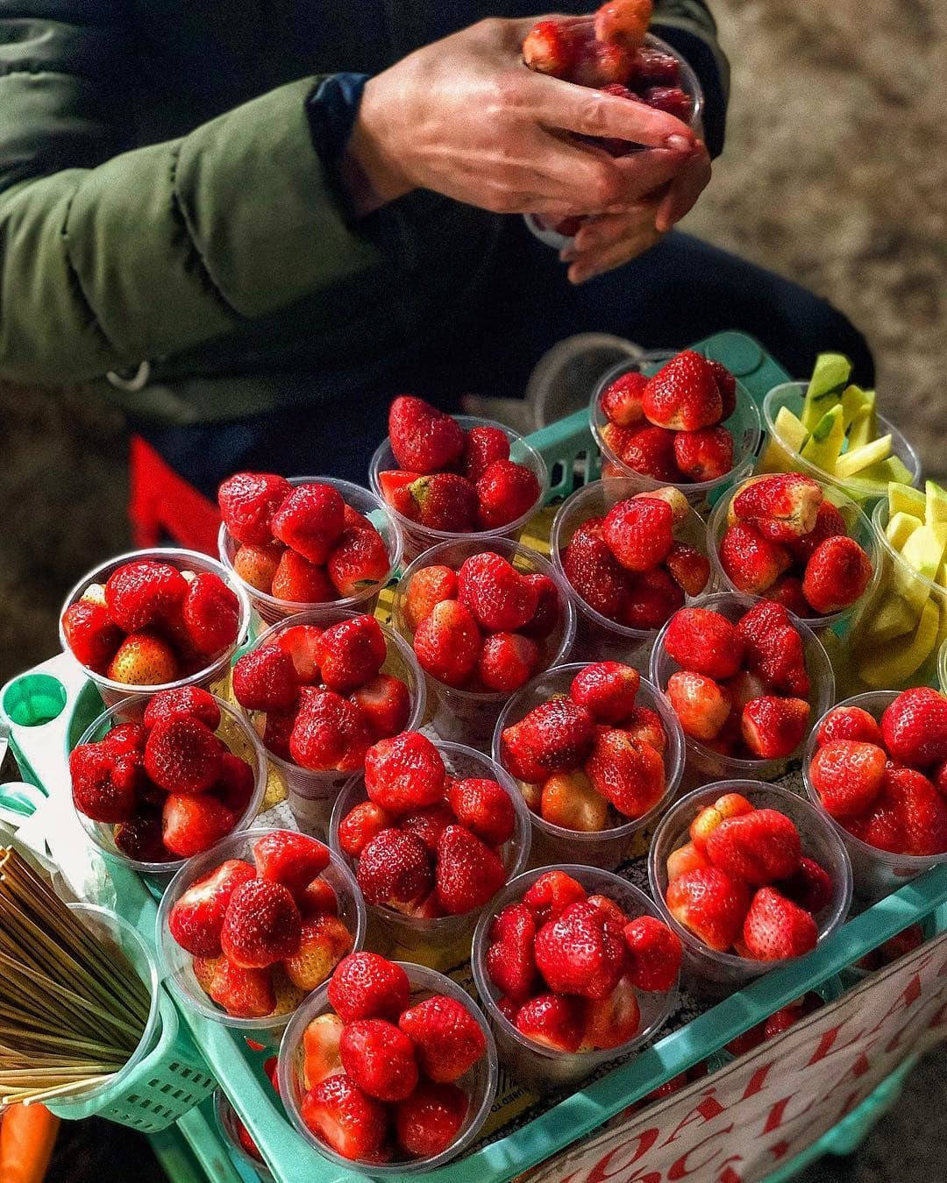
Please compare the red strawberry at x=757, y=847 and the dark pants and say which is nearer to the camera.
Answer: the red strawberry
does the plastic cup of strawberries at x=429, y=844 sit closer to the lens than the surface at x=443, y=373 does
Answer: yep
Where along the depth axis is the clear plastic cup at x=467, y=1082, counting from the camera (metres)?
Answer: 0.731 m
